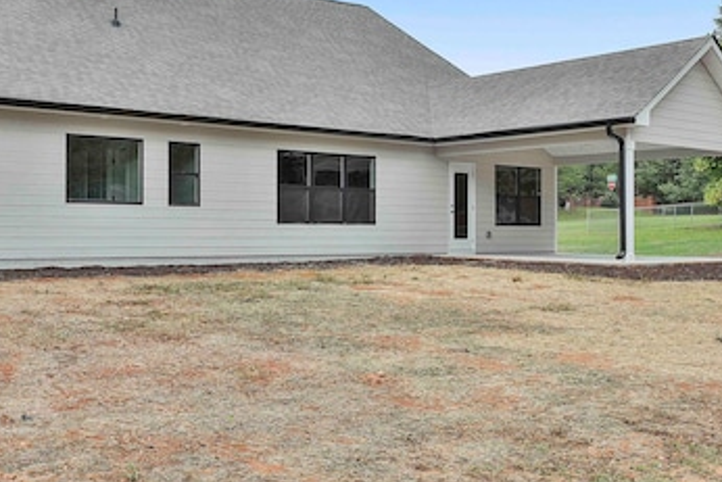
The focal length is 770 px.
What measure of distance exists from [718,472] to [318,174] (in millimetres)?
13525

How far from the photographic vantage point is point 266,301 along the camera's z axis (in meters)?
9.61

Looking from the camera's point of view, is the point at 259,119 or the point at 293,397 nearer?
the point at 293,397

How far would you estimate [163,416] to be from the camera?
14.5 ft

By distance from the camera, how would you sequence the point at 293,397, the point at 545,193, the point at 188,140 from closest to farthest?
the point at 293,397 < the point at 188,140 < the point at 545,193

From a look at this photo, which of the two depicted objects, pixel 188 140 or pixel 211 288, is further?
pixel 188 140

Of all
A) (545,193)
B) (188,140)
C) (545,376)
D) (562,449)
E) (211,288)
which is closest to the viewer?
(562,449)

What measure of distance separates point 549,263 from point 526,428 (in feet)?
41.1

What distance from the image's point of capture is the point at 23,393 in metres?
4.82

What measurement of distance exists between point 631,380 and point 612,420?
1211 millimetres

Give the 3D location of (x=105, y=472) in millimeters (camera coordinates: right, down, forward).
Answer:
(-1177, 1067, 3409)

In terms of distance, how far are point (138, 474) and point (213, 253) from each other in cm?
1195

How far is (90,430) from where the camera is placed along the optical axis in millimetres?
4069

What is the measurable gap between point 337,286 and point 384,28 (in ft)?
43.8

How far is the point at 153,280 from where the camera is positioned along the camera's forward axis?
11.8m

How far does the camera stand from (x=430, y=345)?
704 centimetres

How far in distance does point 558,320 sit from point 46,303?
5890 millimetres

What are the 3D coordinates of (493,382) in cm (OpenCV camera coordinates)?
(92, 101, 559)

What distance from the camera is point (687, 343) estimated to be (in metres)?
7.60

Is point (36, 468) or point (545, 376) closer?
point (36, 468)

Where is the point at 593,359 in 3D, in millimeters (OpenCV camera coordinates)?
(1885, 981, 6593)

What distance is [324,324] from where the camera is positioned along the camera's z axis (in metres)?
8.01

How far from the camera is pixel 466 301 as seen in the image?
10278 mm
